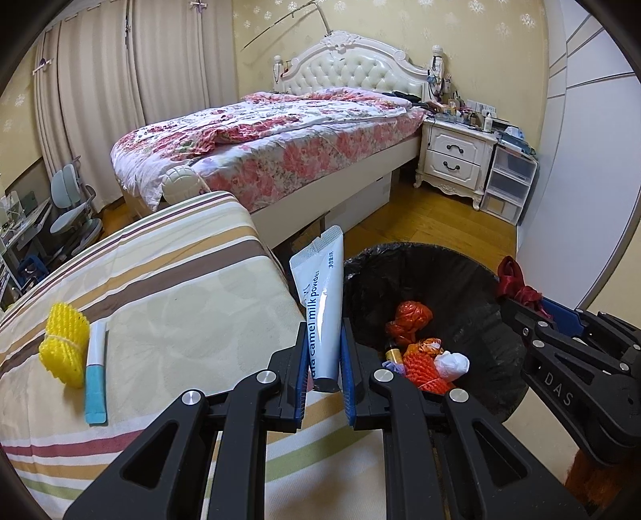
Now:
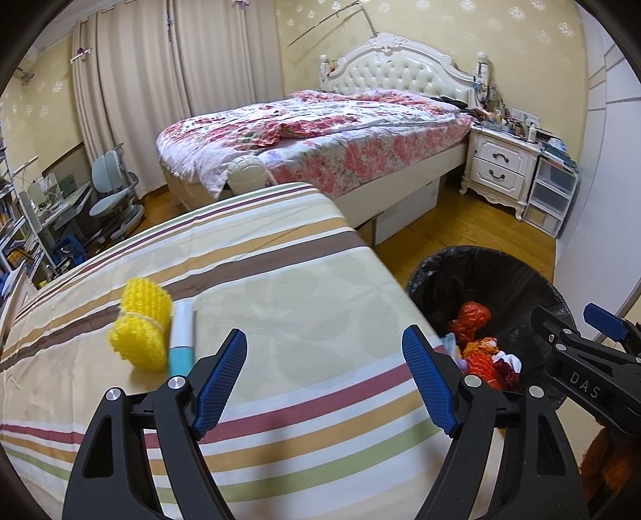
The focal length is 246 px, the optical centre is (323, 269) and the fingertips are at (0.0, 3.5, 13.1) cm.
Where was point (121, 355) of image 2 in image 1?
[52, 374]
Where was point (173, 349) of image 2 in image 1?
[88, 366]
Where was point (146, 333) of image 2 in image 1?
[62, 353]
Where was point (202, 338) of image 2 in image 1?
[111, 356]
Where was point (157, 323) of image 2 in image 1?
[74, 343]
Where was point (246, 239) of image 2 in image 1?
[157, 255]
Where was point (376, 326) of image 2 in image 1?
[256, 342]
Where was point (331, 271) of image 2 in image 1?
[223, 285]
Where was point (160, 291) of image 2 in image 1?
[76, 313]
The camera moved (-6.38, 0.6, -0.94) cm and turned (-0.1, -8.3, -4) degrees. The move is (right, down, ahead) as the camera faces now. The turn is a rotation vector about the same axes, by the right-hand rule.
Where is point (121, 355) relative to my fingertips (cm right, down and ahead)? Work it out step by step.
Match in image 1: (52, 374)
Lens distortion: too large to triangulate
Estimated depth ≈ 12.9 cm
Right of the camera ≈ -15.2 cm
Down from the camera ≈ 6.5 cm
From the fingertips = (right, down, depth) - fingertips = (-15.2, 6.5, 12.9) - (0.0, 3.5, 13.1) = (-15.2, 3.0, -0.2) cm
Would the fingertips close on that exact spot? no
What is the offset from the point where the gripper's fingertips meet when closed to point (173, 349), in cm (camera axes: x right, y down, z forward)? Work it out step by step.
Match in image 1: (88, 366)
Lens distortion: too large to triangulate
Estimated depth ≈ 15.1 cm
Right of the camera ≈ -11.2 cm
Down from the camera ≈ 5.9 cm
From the fingertips = (right, down, depth) - fingertips = (-11.2, 5.9, 15.1) - (0.0, 3.5, 13.1) = (-11.2, 2.4, 2.0) cm
Would the fingertips close on that exact spot? no
